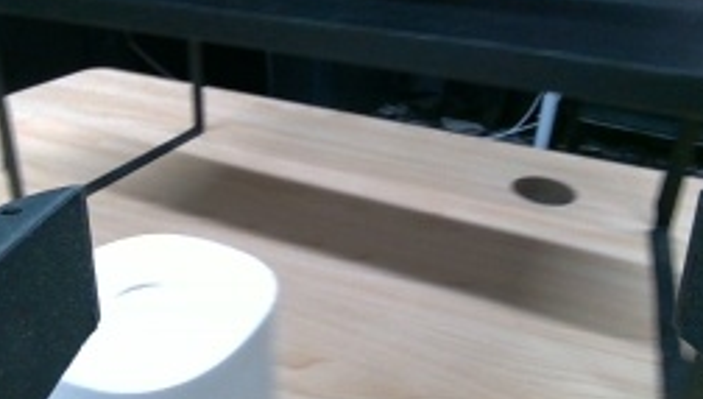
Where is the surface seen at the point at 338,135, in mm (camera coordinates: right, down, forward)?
(-10, -49, 453)

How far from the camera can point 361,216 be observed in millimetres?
346

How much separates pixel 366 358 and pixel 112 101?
35.8 centimetres

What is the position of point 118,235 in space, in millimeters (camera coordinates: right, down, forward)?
(-122, 19, 314)

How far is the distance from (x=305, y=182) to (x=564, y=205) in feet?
0.519

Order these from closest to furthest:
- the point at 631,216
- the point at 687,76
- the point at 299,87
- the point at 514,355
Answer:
the point at 687,76
the point at 514,355
the point at 631,216
the point at 299,87

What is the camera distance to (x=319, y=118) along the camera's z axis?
0.482 metres

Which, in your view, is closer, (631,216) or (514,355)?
(514,355)

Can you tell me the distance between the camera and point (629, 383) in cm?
24.0

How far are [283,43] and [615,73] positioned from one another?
0.384 feet

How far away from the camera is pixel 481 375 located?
0.239 meters

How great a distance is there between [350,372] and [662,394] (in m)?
0.117

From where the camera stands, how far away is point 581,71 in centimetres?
19.1

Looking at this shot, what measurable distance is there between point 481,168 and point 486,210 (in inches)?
2.36

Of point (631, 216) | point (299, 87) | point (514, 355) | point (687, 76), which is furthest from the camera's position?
point (299, 87)

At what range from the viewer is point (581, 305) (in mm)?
282

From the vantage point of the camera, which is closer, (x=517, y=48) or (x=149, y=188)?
(x=517, y=48)

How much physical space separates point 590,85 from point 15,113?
1.432 ft

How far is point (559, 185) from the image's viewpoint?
39.4 cm

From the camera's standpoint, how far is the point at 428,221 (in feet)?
1.128

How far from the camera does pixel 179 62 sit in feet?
5.221

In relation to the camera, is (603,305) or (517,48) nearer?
(517,48)

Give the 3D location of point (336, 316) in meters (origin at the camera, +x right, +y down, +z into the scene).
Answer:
(-0.007, 0.050, 0.266)
